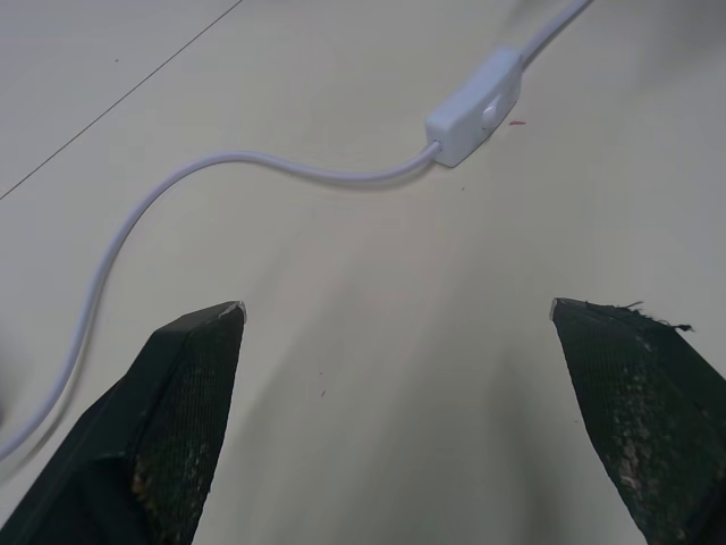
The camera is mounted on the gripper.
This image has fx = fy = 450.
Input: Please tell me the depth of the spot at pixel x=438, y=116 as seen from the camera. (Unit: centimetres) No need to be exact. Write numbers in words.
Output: eighteen centimetres
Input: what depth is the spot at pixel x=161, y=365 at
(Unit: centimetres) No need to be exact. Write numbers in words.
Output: seven centimetres
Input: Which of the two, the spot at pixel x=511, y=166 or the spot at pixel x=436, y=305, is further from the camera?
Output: the spot at pixel x=511, y=166
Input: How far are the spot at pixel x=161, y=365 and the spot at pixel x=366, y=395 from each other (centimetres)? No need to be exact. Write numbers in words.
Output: nine centimetres
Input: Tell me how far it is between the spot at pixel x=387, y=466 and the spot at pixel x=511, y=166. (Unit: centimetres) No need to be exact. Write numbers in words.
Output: thirteen centimetres
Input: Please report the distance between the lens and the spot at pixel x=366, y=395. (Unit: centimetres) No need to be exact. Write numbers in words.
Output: fifteen centimetres
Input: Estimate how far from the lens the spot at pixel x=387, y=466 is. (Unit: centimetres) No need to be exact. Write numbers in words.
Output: fourteen centimetres
